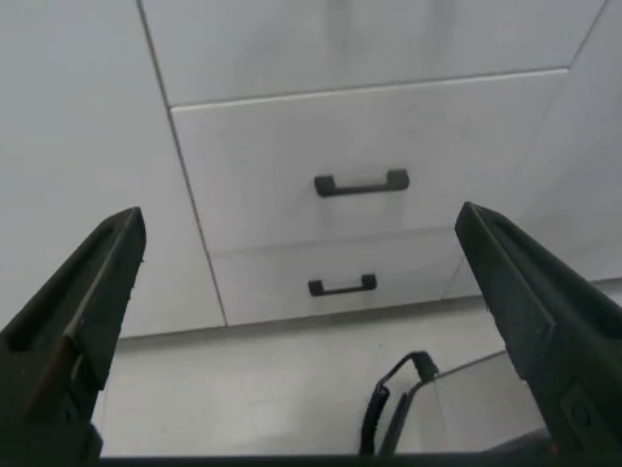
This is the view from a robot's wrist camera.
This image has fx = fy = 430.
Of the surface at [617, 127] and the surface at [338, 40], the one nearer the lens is the surface at [338, 40].
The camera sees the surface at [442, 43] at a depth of 39 centimeters.
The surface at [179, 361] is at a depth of 77 centimeters.
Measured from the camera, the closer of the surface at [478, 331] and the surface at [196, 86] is the surface at [196, 86].
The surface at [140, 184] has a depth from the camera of 45 centimeters.
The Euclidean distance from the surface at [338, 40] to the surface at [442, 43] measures 10 centimeters.
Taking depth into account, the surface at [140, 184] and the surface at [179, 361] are 44 centimeters apart.
